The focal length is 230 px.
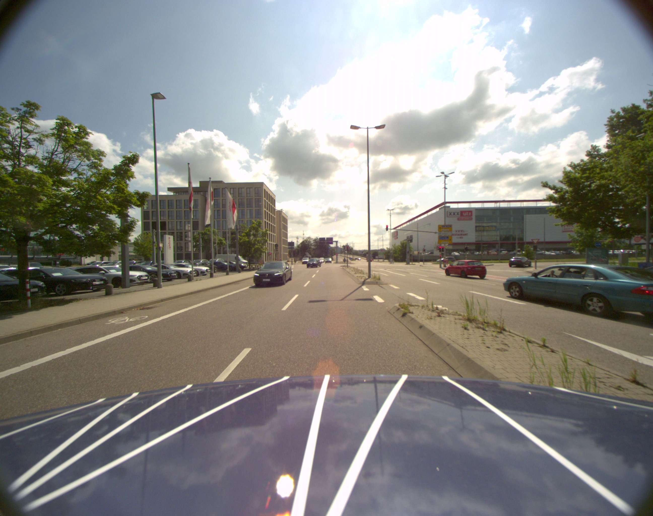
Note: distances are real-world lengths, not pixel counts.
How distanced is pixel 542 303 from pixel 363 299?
6119mm

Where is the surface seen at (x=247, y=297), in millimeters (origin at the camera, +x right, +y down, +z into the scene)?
(-3707, 1683, 10519)

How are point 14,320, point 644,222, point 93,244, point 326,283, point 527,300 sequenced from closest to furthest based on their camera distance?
point 14,320 < point 527,300 < point 93,244 < point 326,283 < point 644,222

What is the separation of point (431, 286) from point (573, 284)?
21.8 feet

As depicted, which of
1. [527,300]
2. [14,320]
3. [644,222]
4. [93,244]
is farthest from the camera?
[644,222]

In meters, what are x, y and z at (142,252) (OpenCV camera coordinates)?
(-33.20, -1.54, 41.10)

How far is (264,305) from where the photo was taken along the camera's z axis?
846 cm

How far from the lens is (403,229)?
111ft

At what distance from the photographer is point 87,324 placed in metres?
6.38

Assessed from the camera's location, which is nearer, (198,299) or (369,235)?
(198,299)

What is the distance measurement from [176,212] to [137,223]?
257 ft

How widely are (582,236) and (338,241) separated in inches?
2649

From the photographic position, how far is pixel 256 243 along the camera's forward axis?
30.1m

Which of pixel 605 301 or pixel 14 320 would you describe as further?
pixel 14 320

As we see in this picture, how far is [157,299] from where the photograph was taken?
984 centimetres

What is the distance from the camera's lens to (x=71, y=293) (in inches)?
436

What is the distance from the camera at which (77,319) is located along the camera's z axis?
6717 mm

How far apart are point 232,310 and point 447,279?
1578 centimetres

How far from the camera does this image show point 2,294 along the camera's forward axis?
28.3ft

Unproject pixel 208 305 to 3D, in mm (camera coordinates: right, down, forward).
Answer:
(-4602, 1745, 8818)

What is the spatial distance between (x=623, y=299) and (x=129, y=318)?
13.6m

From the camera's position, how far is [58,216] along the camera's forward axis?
9252 millimetres
